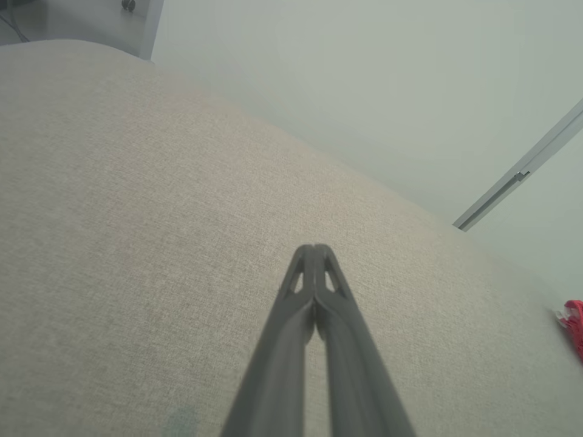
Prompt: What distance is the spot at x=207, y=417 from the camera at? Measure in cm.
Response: approximately 16.9cm

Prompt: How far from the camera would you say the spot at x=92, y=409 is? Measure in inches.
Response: approximately 5.9in

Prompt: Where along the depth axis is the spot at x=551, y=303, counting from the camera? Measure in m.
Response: approximately 0.513m

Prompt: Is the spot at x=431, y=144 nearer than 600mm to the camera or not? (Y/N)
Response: N

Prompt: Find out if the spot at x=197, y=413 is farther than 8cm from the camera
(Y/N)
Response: Y

